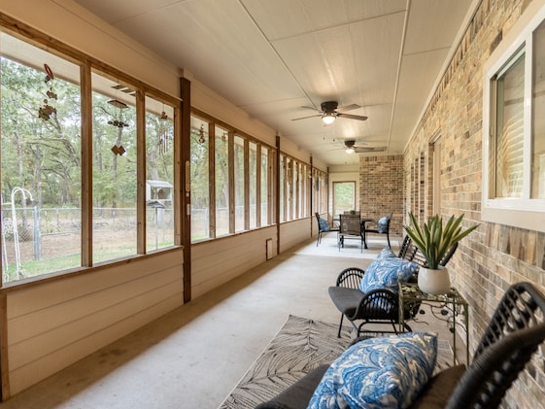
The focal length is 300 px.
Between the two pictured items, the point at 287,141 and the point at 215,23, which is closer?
the point at 215,23

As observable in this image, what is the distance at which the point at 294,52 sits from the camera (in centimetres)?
311

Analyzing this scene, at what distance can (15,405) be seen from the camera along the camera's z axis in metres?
1.80

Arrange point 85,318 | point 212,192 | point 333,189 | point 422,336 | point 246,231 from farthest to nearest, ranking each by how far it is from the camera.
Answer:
point 333,189, point 246,231, point 212,192, point 85,318, point 422,336

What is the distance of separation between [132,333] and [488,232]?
3.08 m

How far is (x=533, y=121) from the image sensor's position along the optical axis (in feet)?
5.22

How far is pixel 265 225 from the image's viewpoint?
6.28 metres

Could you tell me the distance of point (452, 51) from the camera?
122 inches

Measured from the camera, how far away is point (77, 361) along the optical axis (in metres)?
2.30

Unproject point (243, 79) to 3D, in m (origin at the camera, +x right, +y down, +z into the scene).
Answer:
(-0.37, -1.58, 3.76)

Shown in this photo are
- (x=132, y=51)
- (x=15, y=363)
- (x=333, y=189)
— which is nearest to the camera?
(x=15, y=363)

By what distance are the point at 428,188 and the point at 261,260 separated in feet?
10.5

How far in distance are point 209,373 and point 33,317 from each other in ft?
4.27

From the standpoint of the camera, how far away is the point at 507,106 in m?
1.99

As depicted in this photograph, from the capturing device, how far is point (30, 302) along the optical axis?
199cm

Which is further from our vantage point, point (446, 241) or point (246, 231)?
point (246, 231)

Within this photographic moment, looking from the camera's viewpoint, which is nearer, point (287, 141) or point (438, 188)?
point (438, 188)

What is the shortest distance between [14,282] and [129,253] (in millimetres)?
1053

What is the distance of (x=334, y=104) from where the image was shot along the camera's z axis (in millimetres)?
4605

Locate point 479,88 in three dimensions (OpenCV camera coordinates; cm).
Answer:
(156, -88, 234)

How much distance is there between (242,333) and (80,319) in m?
1.40

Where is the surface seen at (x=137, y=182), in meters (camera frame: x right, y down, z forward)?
(-1.37, -0.23, 2.95)

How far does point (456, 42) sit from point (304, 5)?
5.18 ft
